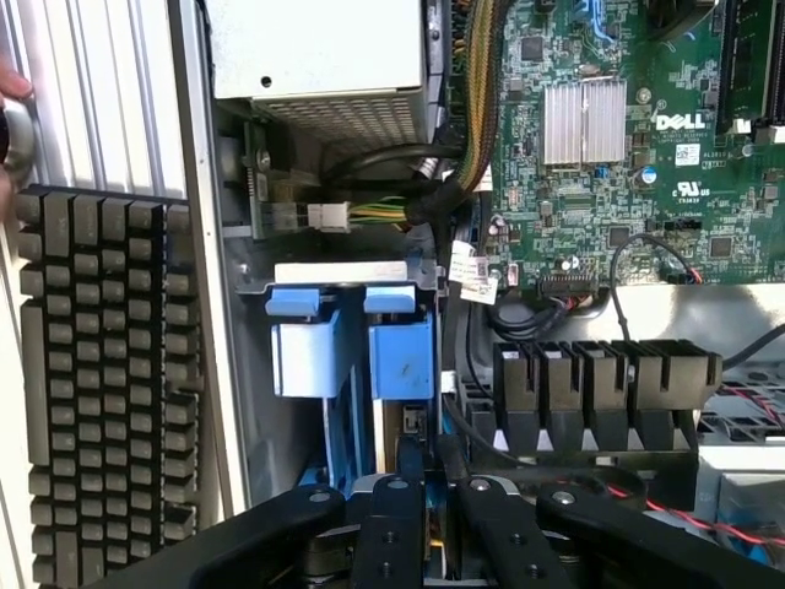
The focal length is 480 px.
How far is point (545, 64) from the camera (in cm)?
27.1
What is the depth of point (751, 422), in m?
0.24
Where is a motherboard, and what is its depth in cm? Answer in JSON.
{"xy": [635, 129], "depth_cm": 27.3}
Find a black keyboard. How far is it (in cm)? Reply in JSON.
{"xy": [111, 313], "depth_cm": 30.7}
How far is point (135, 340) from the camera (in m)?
0.31
